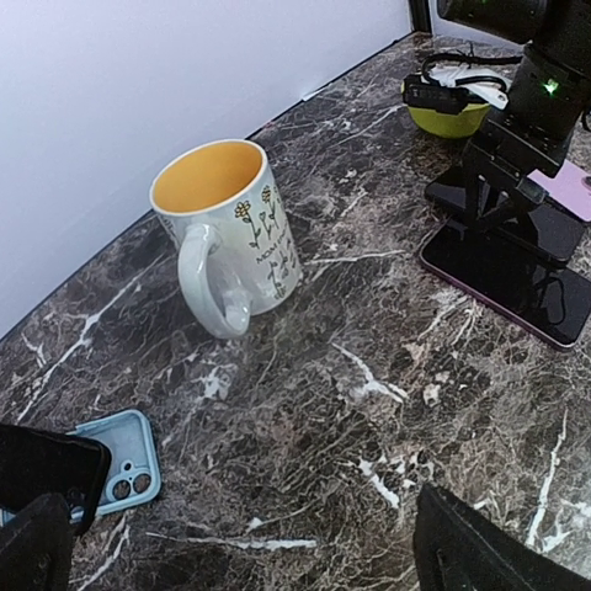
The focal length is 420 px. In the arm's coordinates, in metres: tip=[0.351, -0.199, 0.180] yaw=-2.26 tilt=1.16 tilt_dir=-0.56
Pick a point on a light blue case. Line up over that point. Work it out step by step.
Light blue case: at (124, 431)
Spot straight below the gripper: (324, 566)
Gap right in the image: about -0.143 m
Gap up in the image: about 0.108 m
Image right, in the arm's axes = (cos(yaw), sin(yaw)) = (cos(-2.26), sin(-2.26)) = (-0.636, -0.772)
Image up, in the arm's axes = (-sin(yaw), cos(yaw)) = (0.772, -0.636)
Move = gap right * image right + gap up * image up = -0.143 * (-0.636, -0.772) + 0.108 * (0.772, -0.636) = (0.174, 0.042) m
Goal = tip + move = (0.351, -0.199) + (0.174, 0.042) = (0.525, -0.157) m
Length of the move = sqrt(0.174^2 + 0.042^2) = 0.179 m
Lined up already (within 0.02 m)? 0.179 >= 0.02, so no
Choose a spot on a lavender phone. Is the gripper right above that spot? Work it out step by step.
Lavender phone: at (548, 301)
Spot straight below the gripper: (324, 566)
Gap right in the image: about 0.195 m
Gap up in the image: about 0.145 m
Image right, in the arm's axes = (cos(yaw), sin(yaw)) = (cos(-2.26), sin(-2.26)) = (-0.636, -0.772)
Image up, in the arm's axes = (-sin(yaw), cos(yaw)) = (0.772, -0.636)
Move = gap right * image right + gap up * image up = 0.195 * (-0.636, -0.772) + 0.145 * (0.772, -0.636) = (-0.012, -0.243) m
Goal = tip + move = (0.351, -0.199) + (-0.012, -0.243) = (0.339, -0.442) m
Length of the move = sqrt((-0.012)^2 + (-0.243)^2) = 0.243 m
Lined up (within 0.02 m)? 0.243 >= 0.02, so no
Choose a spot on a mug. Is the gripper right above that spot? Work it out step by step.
Mug: at (239, 282)
Spot straight below the gripper: (324, 566)
Gap right in the image: about -0.034 m
Gap up in the image: about 0.191 m
Image right, in the arm's axes = (cos(yaw), sin(yaw)) = (cos(-2.26), sin(-2.26)) = (-0.636, -0.772)
Image up, in the arm's axes = (-sin(yaw), cos(yaw)) = (0.772, -0.636)
Move = gap right * image right + gap up * image up = -0.034 * (-0.636, -0.772) + 0.191 * (0.772, -0.636) = (0.169, -0.095) m
Goal = tip + move = (0.351, -0.199) + (0.169, -0.095) = (0.520, -0.294) m
Length of the move = sqrt(0.169^2 + (-0.095)^2) = 0.194 m
Lined up (within 0.02 m)? 0.194 >= 0.02, so no
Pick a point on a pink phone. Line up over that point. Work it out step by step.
Pink phone: at (576, 190)
Spot straight below the gripper: (324, 566)
Gap right in the image: about 0.295 m
Gap up in the image: about 0.256 m
Image right, in the arm's axes = (cos(yaw), sin(yaw)) = (cos(-2.26), sin(-2.26)) = (-0.636, -0.772)
Image up, in the arm's axes = (-sin(yaw), cos(yaw)) = (0.772, -0.636)
Move = gap right * image right + gap up * image up = 0.295 * (-0.636, -0.772) + 0.256 * (0.772, -0.636) = (0.010, -0.391) m
Goal = tip + move = (0.351, -0.199) + (0.010, -0.391) = (0.361, -0.590) m
Length of the move = sqrt(0.010^2 + (-0.391)^2) = 0.391 m
Lined up already (within 0.02 m)? 0.391 >= 0.02, so no
